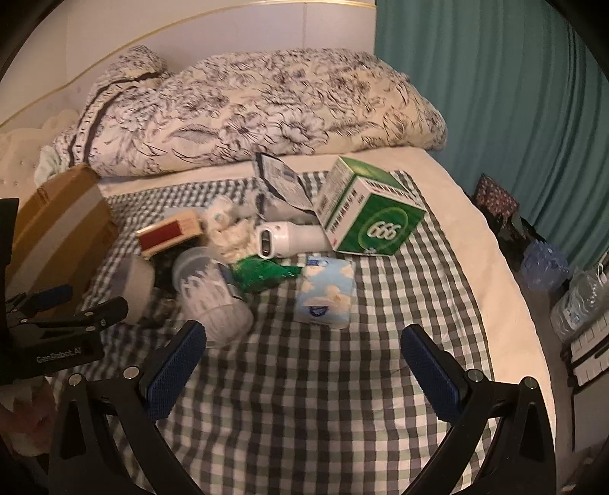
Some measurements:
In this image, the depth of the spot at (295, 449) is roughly 14.1 centimeters.
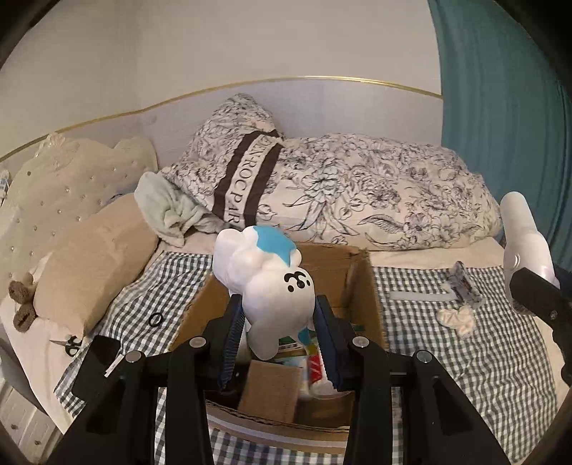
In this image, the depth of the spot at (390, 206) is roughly 54.4 centimeters.
